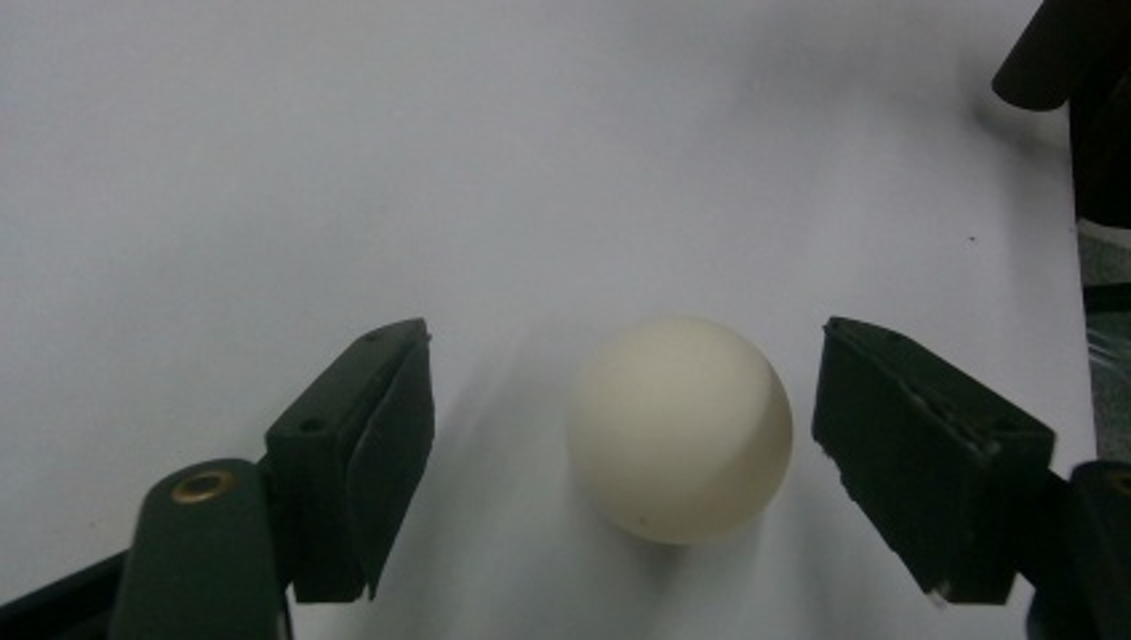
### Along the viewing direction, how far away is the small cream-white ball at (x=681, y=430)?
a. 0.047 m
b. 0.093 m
b

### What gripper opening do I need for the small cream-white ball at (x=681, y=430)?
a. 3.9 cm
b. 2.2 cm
a

